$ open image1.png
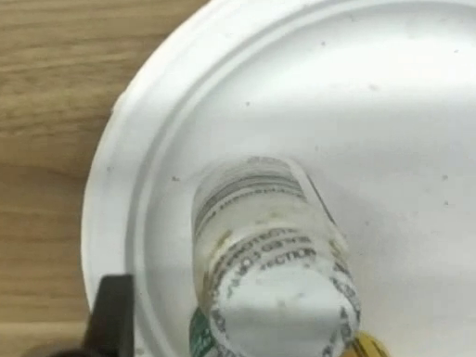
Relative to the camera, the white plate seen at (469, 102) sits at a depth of 24.5 centimeters.
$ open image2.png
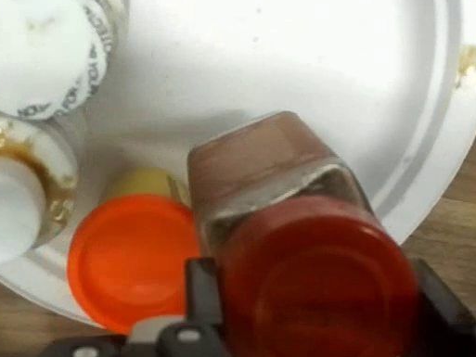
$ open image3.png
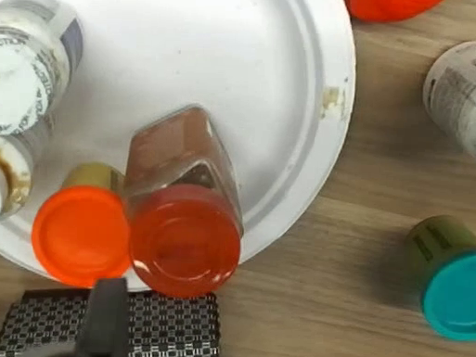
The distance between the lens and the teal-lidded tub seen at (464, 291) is 34.6 centimeters.
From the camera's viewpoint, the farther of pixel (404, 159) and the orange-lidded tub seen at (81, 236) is pixel (404, 159).
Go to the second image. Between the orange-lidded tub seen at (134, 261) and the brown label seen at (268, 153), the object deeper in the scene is the orange-lidded tub.
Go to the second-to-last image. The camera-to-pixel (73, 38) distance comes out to 16.6 centimeters.
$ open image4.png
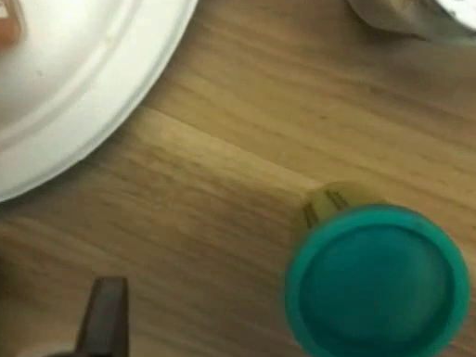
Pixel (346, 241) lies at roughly 19.2 centimeters from the camera.
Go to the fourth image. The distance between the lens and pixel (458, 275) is 19.3 centimeters.
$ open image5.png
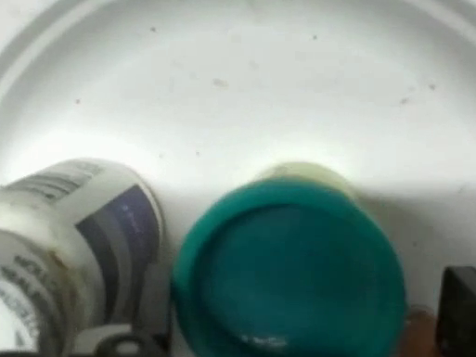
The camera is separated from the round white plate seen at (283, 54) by 18.9 centimeters.
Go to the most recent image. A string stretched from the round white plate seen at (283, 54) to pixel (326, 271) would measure 6.8 centimeters.
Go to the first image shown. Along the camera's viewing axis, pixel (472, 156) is 25.2 centimeters out.
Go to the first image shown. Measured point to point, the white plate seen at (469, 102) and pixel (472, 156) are 2.0 centimeters apart.
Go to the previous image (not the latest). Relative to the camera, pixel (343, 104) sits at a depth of 23.5 centimeters.
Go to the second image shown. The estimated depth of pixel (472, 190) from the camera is 29.3 centimeters.
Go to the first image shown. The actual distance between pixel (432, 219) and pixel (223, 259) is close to 11.2 centimeters.
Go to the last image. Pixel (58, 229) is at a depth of 14.7 centimeters.
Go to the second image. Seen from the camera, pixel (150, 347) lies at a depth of 12.8 centimeters.
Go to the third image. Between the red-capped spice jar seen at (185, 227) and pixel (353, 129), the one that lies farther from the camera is pixel (353, 129).
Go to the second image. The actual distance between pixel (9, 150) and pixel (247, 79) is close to 10.8 centimeters.
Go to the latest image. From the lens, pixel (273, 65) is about 19.0 centimeters away.
